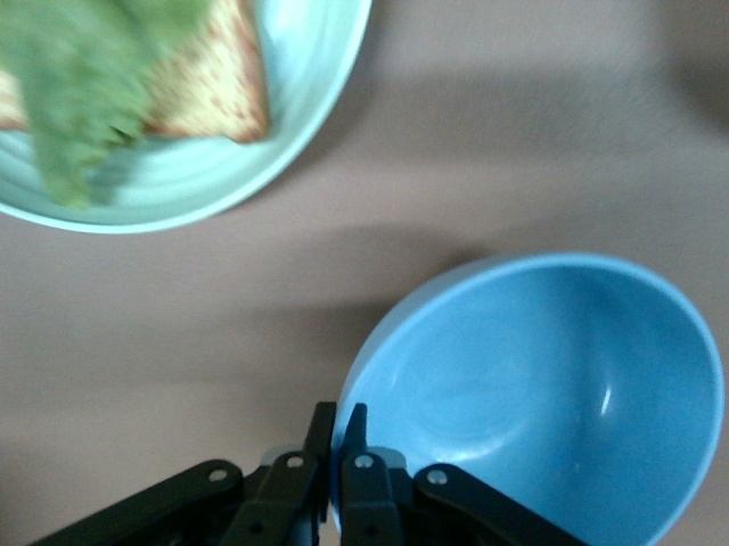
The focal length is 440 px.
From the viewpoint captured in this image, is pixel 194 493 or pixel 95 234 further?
pixel 95 234

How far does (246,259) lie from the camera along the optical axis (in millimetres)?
199

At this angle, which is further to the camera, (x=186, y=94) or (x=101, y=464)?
(x=101, y=464)

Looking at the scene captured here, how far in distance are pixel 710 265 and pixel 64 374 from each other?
31.5 cm

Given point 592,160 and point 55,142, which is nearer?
point 55,142

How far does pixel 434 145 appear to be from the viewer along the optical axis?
0.593ft

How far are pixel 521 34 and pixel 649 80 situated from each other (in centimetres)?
5.5

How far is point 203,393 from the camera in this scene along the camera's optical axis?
8.88 inches

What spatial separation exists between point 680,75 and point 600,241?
2.75 inches

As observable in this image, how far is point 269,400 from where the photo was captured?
22.7cm

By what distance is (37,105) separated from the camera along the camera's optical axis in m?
0.141

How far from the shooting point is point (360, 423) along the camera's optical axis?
5.66 inches

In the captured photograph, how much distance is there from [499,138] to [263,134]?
0.307 ft

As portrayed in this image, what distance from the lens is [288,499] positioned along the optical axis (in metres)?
0.097

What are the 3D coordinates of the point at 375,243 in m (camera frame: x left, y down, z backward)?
(-0.003, -0.015, -0.196)

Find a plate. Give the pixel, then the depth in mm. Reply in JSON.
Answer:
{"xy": [308, 102], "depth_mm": 158}

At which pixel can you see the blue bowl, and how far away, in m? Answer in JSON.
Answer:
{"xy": [547, 398], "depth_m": 0.193}

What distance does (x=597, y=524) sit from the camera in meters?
0.169

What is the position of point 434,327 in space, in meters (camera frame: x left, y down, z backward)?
(-0.027, 0.020, -0.182)
